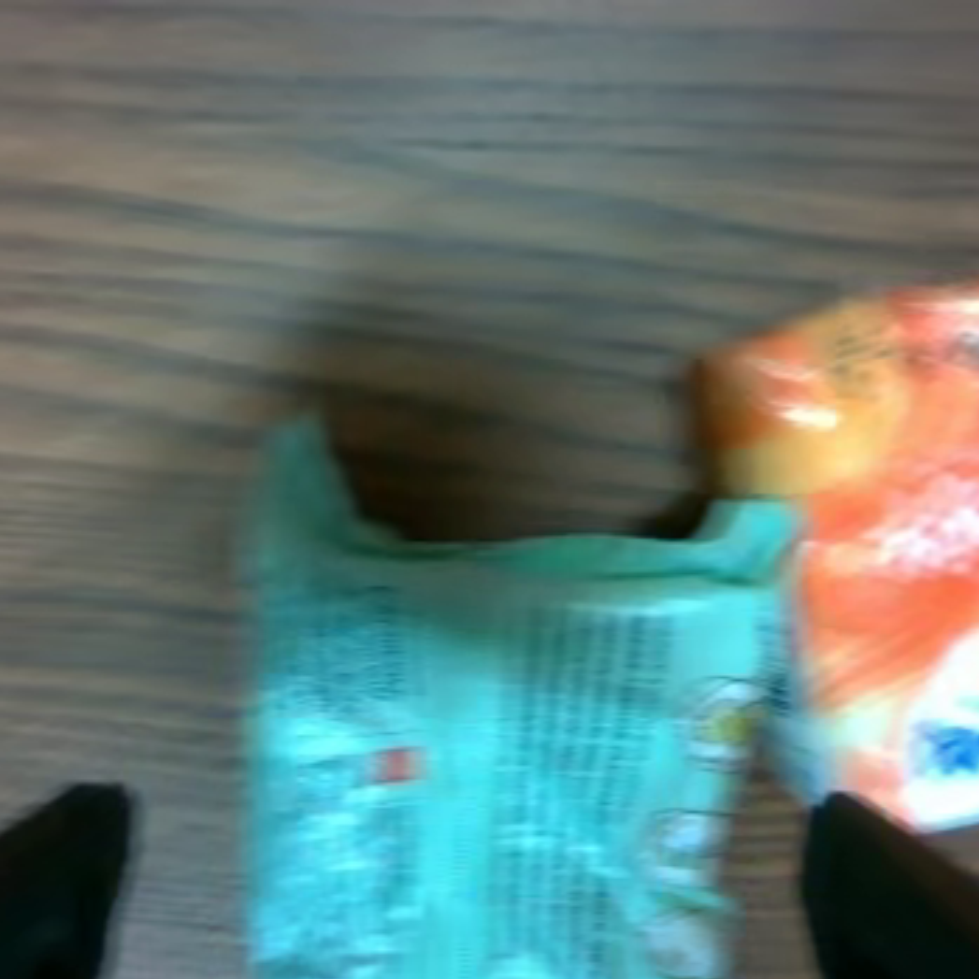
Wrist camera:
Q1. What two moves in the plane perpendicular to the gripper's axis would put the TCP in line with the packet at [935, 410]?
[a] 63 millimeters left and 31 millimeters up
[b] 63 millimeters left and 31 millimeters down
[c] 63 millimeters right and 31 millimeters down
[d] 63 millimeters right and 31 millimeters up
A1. d

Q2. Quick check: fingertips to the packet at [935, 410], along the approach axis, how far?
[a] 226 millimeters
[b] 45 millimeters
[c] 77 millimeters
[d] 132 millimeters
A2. b

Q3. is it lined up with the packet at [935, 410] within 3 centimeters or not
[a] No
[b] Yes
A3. a

